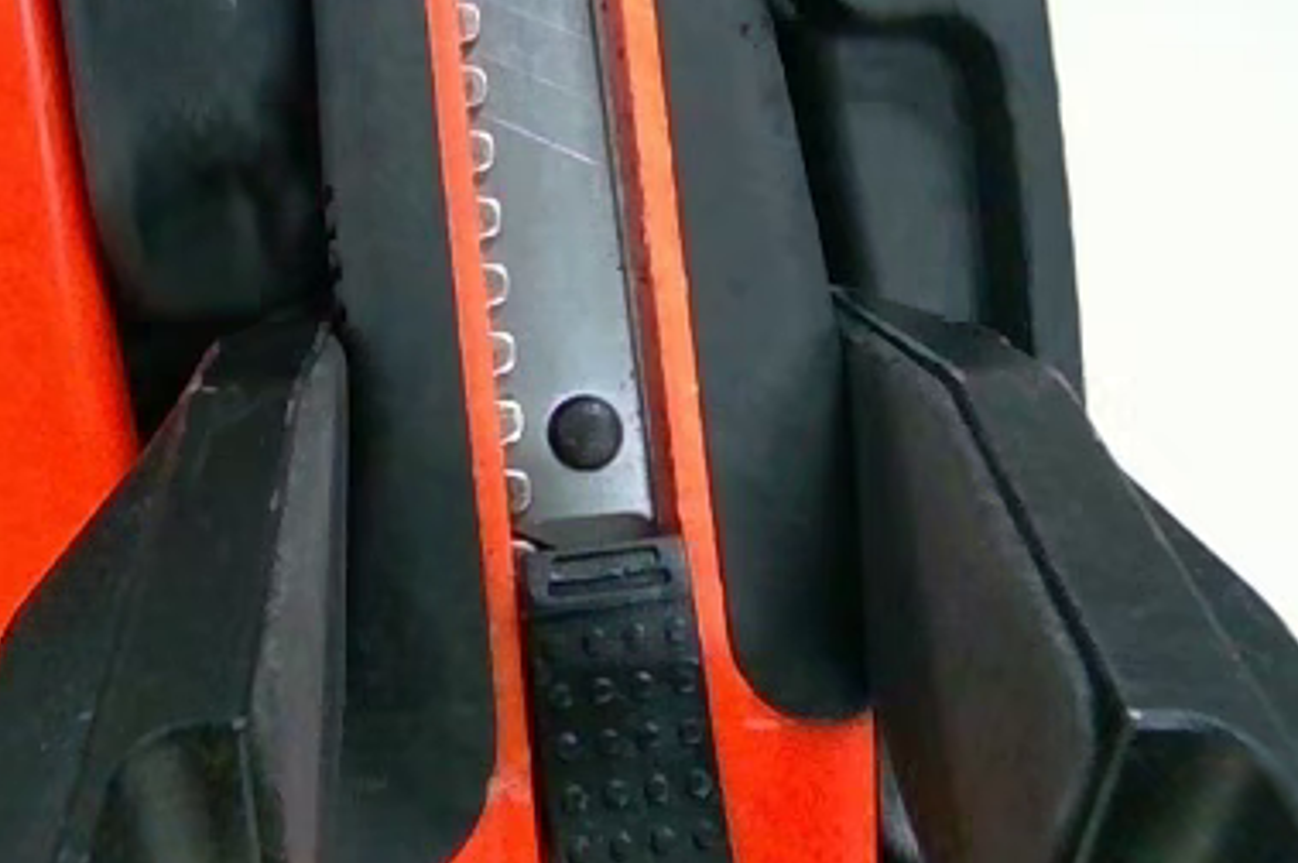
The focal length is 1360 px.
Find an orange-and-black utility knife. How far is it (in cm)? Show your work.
Position in the image: (597, 368)
Edges: (338, 254), (818, 248)
Size in pixels = √((818 - 338)² + (254 - 248)²) = 480 px
Actual size ≈ 3.5 cm
Distance = focal length · actual size / size in pixels = 1360 · 3.5 / 480 = 9.9 cm
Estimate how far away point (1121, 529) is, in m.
0.07
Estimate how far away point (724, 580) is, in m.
0.10
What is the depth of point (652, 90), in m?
0.10
